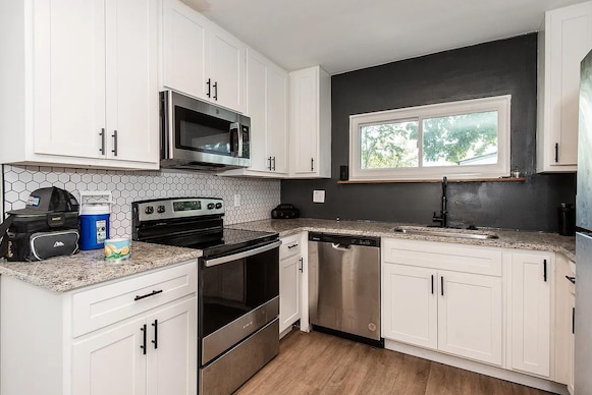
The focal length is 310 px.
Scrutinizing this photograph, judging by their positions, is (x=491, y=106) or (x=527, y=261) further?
(x=491, y=106)

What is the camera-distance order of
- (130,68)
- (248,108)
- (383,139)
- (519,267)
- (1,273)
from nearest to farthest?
(1,273) → (130,68) → (519,267) → (248,108) → (383,139)

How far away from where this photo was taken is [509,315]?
1.96 metres

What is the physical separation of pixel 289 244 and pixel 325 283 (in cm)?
45

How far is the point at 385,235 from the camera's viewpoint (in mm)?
2312

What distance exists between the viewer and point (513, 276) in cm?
195

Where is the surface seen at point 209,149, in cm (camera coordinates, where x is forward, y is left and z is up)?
(203, 57, 32)

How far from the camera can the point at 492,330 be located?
6.62ft

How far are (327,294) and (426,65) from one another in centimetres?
216

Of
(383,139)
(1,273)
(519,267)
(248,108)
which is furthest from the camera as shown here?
(383,139)

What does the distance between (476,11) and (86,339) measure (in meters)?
2.79

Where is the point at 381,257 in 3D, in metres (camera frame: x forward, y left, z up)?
(2.35, -0.64, -0.45)

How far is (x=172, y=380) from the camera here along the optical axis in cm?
152

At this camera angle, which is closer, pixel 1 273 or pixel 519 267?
pixel 1 273

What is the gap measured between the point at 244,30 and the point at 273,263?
173cm

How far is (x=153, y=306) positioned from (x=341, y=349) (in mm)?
1556

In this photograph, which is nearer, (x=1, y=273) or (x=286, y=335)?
(x=1, y=273)

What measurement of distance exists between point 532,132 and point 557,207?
576 millimetres

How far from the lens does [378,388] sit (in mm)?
1949

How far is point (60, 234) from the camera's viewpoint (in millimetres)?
1415

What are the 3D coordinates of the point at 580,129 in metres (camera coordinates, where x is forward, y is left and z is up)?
(1.25, -1.14, 0.27)

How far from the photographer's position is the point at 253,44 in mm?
2494

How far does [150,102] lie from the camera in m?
1.74
